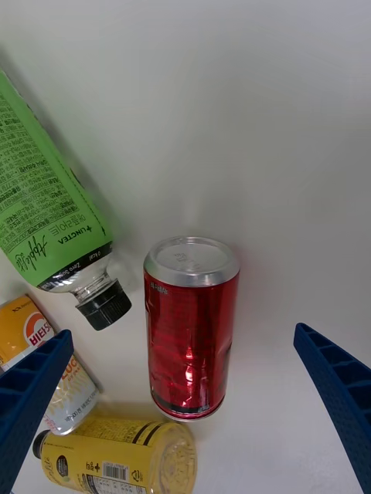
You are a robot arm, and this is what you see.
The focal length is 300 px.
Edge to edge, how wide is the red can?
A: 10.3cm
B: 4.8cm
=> B
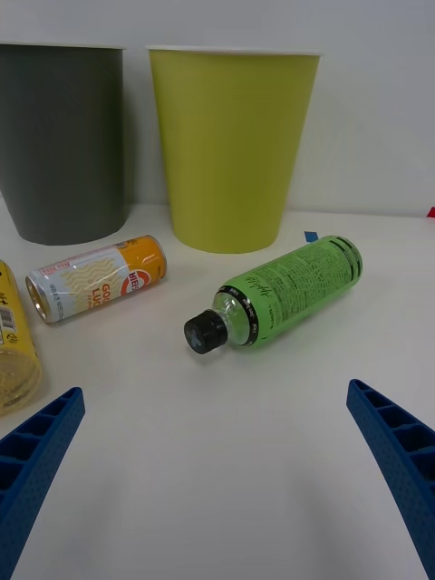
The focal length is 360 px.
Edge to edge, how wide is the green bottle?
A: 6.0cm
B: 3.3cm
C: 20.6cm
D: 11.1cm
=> A
